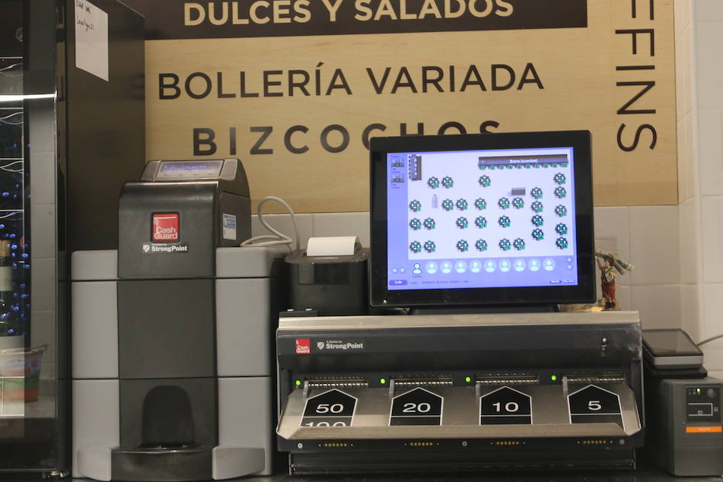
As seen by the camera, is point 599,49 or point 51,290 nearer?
point 51,290

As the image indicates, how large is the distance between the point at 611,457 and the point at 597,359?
0.75 ft

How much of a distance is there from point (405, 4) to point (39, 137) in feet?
4.06

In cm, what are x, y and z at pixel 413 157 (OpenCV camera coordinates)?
(13, -21, 210)

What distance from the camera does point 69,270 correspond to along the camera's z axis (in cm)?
213

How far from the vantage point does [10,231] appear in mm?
2313

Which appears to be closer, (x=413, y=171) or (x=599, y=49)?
(x=413, y=171)

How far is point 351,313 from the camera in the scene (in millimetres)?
2103

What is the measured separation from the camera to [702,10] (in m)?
2.37

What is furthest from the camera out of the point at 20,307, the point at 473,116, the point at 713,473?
the point at 473,116

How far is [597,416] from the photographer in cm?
189

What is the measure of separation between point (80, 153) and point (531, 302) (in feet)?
3.99

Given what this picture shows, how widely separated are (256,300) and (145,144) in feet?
3.27

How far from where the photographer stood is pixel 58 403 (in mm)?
2082

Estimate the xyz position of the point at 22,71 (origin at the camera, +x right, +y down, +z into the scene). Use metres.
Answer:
(-0.85, -0.43, 2.19)

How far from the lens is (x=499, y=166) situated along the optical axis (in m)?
2.08

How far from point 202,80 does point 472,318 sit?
1.35 meters

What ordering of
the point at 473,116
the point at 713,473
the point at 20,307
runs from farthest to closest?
the point at 473,116
the point at 20,307
the point at 713,473

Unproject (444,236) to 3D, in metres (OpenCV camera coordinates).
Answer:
(0.20, -0.01, 2.08)

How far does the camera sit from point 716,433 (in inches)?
73.5

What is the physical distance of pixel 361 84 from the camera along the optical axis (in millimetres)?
2766

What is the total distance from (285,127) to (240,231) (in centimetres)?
62

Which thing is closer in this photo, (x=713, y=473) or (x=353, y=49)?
(x=713, y=473)
